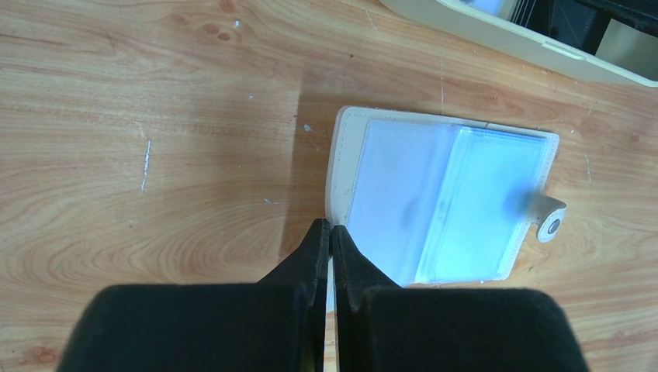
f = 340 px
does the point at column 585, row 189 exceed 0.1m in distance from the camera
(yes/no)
yes
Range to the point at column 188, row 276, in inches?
Estimated at 6in.
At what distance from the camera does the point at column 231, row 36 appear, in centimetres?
The depth is 13cm.
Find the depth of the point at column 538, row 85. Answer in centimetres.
Looks like 19cm.
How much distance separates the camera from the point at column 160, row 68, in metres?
Roughly 0.13m.
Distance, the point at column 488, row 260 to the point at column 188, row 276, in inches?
Close to 7in.
